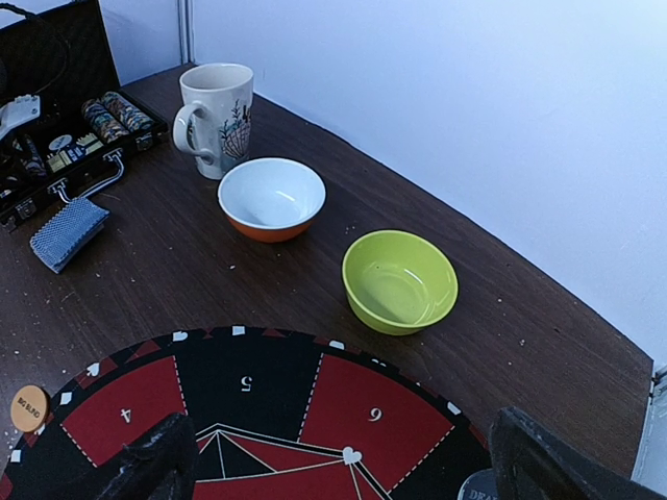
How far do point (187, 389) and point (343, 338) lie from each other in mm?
154

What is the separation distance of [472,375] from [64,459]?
0.394 meters

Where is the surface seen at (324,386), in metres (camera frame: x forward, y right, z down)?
(0.297, -0.012, 0.124)

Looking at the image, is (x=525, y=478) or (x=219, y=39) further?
(x=219, y=39)

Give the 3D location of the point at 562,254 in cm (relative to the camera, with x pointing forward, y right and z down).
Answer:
(40.6, 29.7, 1.0)

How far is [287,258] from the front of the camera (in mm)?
387

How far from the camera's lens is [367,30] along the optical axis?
0.439m

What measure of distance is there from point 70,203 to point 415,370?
0.447 metres

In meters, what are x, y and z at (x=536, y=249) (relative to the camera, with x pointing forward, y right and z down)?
(0.429, 0.268, 0.004)

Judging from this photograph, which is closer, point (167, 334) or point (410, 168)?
point (167, 334)

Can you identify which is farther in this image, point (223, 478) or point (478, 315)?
point (478, 315)

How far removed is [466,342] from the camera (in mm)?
347

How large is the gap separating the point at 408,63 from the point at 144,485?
0.496m

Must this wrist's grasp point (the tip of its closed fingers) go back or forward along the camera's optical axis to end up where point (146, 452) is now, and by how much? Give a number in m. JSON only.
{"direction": "back", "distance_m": 0.024}

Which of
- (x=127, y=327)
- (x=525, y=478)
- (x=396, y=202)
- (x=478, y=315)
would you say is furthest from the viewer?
(x=396, y=202)

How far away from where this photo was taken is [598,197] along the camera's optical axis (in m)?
0.340

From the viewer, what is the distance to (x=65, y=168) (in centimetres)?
39.0

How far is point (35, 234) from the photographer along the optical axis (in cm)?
31.8

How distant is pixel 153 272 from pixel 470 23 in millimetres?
462

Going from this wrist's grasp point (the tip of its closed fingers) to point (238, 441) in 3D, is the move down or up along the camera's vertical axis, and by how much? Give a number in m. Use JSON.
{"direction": "down", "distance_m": 0.104}

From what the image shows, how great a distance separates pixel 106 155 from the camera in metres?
0.424

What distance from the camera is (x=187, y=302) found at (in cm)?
33.3

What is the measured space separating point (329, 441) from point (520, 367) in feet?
0.711

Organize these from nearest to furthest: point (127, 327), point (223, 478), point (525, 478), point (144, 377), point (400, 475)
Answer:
1. point (525, 478)
2. point (223, 478)
3. point (400, 475)
4. point (144, 377)
5. point (127, 327)

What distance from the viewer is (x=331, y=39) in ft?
1.591

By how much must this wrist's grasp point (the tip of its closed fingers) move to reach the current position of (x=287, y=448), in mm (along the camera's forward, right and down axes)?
(163, -43, 109)

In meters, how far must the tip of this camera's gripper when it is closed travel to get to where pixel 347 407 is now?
0.212
